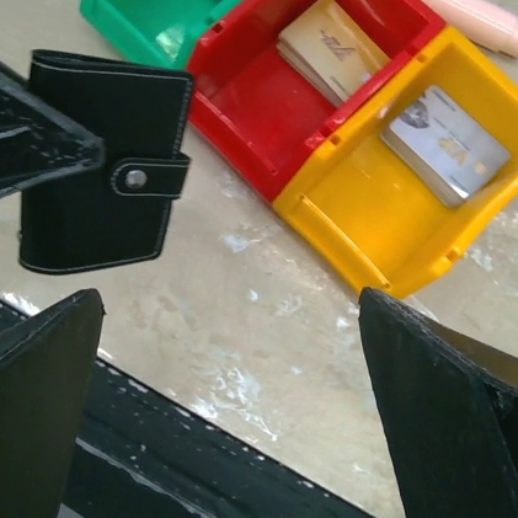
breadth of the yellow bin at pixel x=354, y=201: 11.8 cm.
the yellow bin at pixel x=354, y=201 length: 18.1 cm.
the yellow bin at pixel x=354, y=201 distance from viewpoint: 41.0 cm.
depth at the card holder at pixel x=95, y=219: 23.4 cm.
